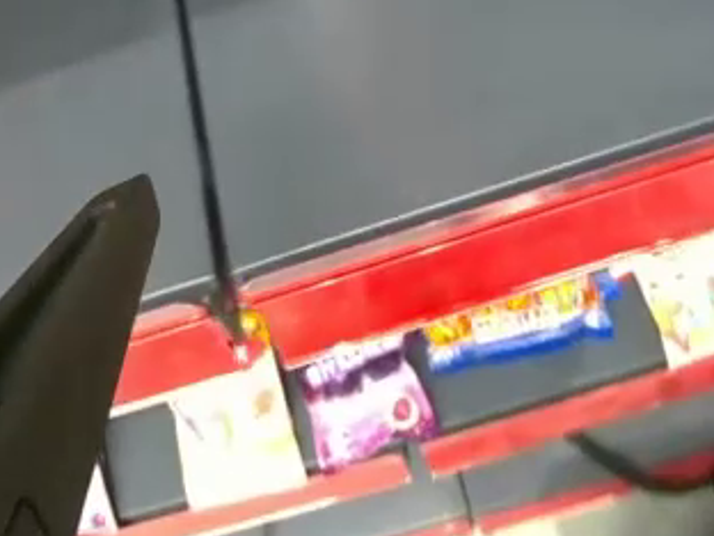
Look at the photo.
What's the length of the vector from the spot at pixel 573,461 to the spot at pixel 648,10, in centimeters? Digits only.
83
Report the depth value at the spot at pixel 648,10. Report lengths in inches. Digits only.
12
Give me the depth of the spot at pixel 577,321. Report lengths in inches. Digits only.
25
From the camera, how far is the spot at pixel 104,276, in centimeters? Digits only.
11
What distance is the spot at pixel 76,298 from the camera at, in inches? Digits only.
4
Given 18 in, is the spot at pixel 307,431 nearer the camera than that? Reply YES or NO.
NO
